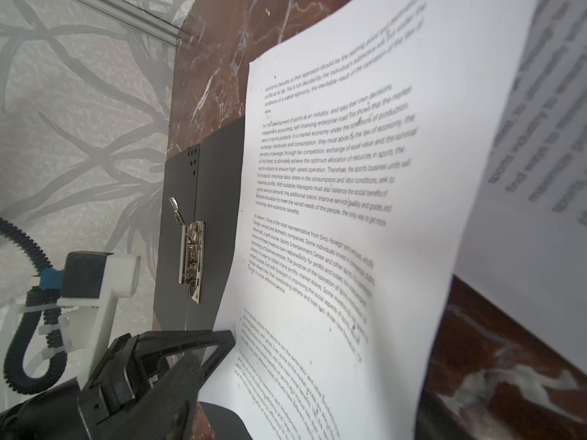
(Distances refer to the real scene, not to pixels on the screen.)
Length of the straight line joining pixel 288,227 and pixel 356,34? Answer: 12.0 centimeters
Length of the straight line joining pixel 292,176 and pixel 106,237? Answer: 57.9 centimeters
Length of the straight line joining pixel 470,308 and pixel 224,167? Answer: 25.3 centimeters
Looking at this photo, what's the depth of pixel 50,186? Answer: 49.2 centimeters
Which is nearer to us in this shot, pixel 224,167 or pixel 106,237? Answer: pixel 224,167
What's the z-distance of pixel 356,34 from the camera? Answer: 14.5 centimeters
Tell me which of pixel 470,308 and pixel 292,176 is more distant from the lens. Answer: pixel 292,176
At what distance from the camera does pixel 288,227 appear? Answer: 18.3 centimeters
